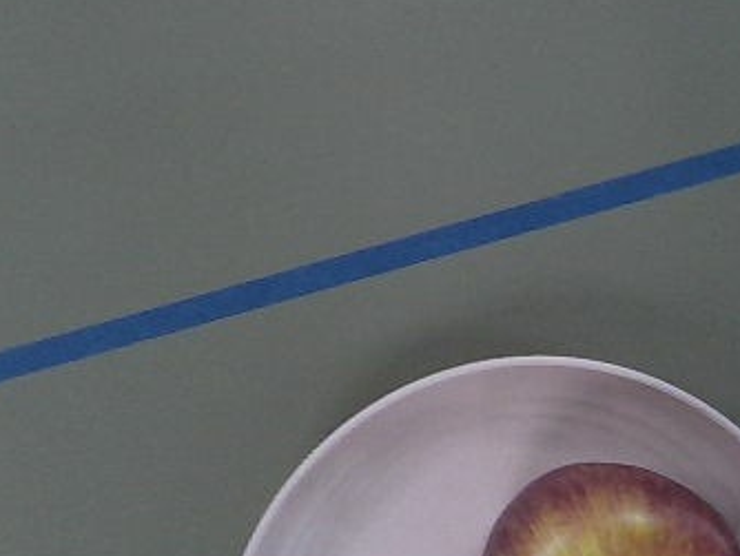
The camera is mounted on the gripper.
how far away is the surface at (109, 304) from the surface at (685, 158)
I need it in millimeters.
Around 207 millimeters.
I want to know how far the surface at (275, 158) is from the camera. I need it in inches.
Close to 14.2 inches.
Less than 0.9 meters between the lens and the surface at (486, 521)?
yes
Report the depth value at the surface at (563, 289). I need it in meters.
0.355 meters, roughly.
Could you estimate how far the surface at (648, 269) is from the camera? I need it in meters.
0.355 meters.
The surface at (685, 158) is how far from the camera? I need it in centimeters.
The camera is 35.8 centimeters from the surface at (685, 158).
